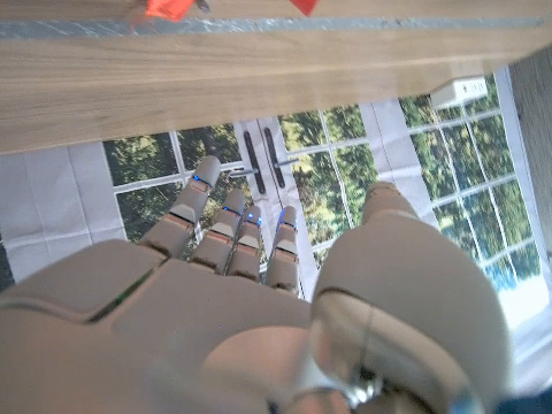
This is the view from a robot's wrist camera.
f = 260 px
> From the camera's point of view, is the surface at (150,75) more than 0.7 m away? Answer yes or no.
No
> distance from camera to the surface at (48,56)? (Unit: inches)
9.6 in
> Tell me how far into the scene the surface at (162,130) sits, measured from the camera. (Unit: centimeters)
47.2 cm
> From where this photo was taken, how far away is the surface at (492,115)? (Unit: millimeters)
818 mm
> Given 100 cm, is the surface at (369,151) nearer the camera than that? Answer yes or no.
Yes
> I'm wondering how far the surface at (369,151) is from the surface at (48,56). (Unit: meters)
0.599 m
